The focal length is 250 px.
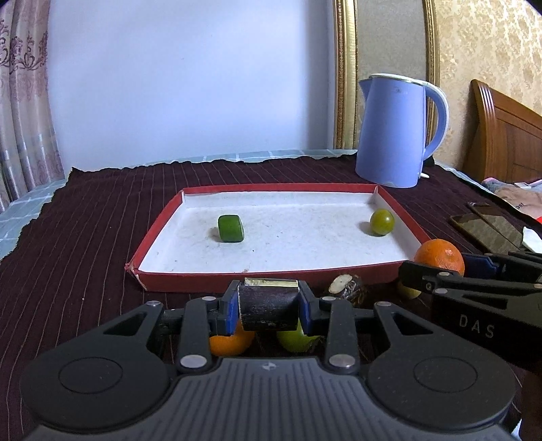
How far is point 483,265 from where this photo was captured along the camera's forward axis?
0.14 meters

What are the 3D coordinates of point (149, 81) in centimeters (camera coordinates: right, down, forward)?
(-45.1, -54.4, 76.7)

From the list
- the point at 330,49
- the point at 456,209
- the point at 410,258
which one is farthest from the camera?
the point at 330,49

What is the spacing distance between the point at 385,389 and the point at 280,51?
95.5 cm

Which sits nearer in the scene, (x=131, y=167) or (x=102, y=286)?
(x=102, y=286)

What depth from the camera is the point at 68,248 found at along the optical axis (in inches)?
11.60

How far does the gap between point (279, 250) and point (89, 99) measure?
41.23 inches

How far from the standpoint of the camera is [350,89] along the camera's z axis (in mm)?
711

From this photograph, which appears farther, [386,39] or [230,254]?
[386,39]

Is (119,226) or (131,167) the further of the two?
(131,167)

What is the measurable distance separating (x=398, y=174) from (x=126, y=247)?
50.5 centimetres

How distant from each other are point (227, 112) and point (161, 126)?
0.26 metres

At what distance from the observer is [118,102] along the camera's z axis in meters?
0.79

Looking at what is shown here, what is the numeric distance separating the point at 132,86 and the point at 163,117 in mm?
193

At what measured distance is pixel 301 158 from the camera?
60.3 cm

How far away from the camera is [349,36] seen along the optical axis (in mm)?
619

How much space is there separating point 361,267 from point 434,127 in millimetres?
873

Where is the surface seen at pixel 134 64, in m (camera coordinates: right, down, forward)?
(-0.515, -0.615, 0.721)

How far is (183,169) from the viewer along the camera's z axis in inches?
22.59

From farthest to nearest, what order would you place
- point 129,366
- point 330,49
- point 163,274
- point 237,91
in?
1. point 237,91
2. point 330,49
3. point 163,274
4. point 129,366

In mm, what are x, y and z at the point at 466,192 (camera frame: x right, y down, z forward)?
(466, -78, 461)

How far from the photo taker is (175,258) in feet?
0.93

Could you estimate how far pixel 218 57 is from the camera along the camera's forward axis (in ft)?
2.45
